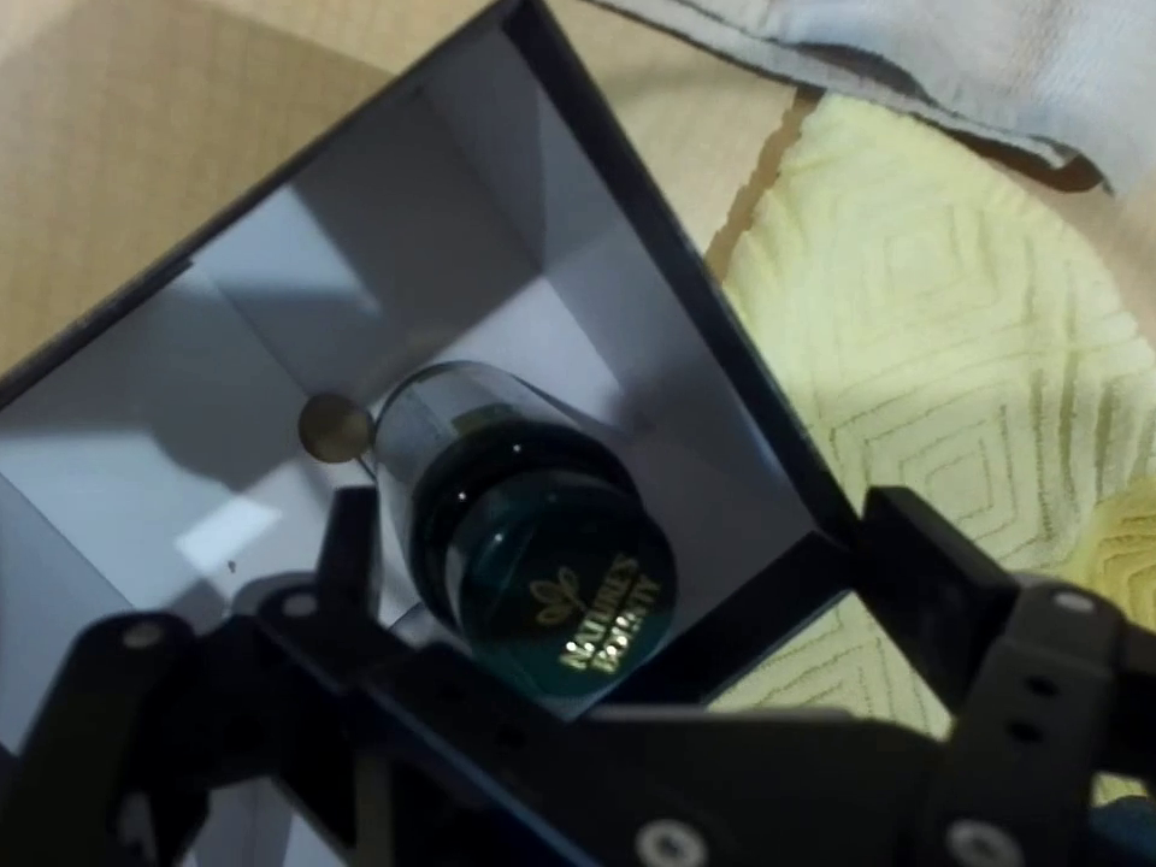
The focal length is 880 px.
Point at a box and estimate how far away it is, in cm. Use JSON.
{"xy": [460, 233], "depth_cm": 23.9}
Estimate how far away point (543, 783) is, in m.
0.08
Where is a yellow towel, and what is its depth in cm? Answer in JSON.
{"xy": [979, 387], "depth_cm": 27.8}
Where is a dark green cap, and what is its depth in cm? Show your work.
Pixel: (562, 576)
Edge pixels: (491, 490), (627, 672)
Size in the image = √((627 − 491)² + (672 − 490)²) = 227 px
True size ≈ 4.1 cm
Depth = focal length × true size ÷ size in the image = 880 × 4.1 ÷ 227 = 15.9 cm
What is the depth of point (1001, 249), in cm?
26.2
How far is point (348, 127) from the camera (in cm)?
13.7
